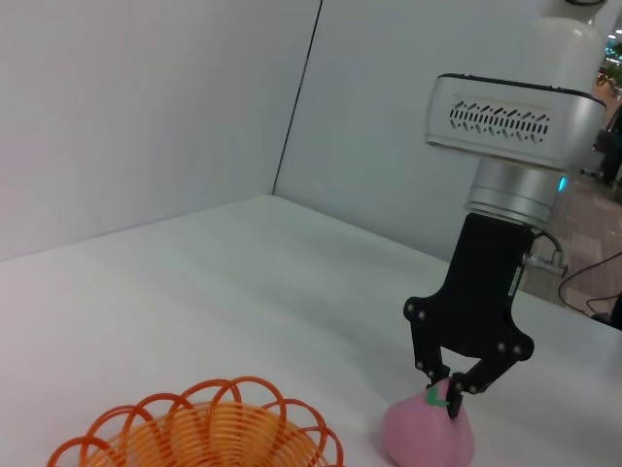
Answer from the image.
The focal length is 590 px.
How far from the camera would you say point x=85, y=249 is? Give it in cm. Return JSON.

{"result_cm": 57.5}

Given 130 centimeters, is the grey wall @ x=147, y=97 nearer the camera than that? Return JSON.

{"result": true}

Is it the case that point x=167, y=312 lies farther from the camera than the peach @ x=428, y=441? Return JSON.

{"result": true}

